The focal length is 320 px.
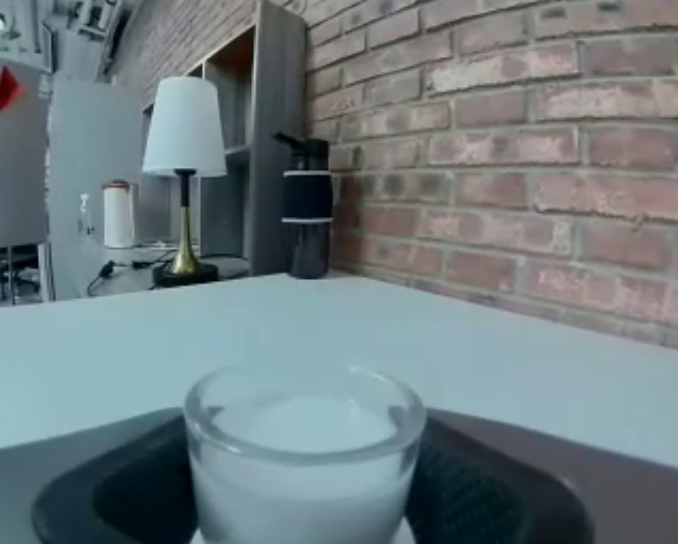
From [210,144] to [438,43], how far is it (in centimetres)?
42.2

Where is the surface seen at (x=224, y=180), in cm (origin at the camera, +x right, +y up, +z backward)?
(-30.9, 25.1, -82.4)

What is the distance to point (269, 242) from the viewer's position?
26.21 inches

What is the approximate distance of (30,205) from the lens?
3.512ft

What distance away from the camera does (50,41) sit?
2.022 metres

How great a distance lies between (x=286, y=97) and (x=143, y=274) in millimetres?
488

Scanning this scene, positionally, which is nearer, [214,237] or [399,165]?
[399,165]

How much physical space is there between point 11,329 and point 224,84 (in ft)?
2.553

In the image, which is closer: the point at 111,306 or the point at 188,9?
the point at 111,306

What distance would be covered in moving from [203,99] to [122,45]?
3.134 metres

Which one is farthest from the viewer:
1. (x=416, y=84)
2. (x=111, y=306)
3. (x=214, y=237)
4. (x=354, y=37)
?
(x=214, y=237)

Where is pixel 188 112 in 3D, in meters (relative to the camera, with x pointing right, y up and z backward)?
(-0.259, 0.282, -0.490)

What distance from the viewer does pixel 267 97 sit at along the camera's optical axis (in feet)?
1.965

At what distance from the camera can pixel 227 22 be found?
89.2 cm

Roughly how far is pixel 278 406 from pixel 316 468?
0.030 meters

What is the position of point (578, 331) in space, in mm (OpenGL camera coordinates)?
(304, -77, -365)

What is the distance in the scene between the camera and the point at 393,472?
0.217 feet

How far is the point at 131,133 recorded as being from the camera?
4.451 ft

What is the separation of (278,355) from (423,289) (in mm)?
321

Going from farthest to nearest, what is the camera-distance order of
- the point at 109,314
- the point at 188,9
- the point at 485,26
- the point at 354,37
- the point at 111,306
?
1. the point at 188,9
2. the point at 354,37
3. the point at 485,26
4. the point at 111,306
5. the point at 109,314

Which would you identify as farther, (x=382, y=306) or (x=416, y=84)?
(x=416, y=84)

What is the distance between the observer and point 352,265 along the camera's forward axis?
640mm

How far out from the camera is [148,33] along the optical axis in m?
1.621
